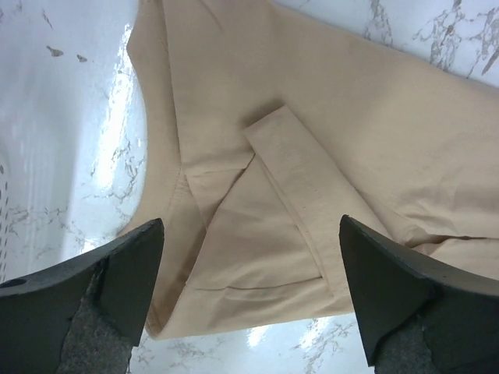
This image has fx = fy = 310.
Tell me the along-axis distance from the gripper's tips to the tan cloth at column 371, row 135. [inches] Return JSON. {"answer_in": 4.0}
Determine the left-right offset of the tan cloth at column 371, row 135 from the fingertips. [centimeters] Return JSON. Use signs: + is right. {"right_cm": 9.3}
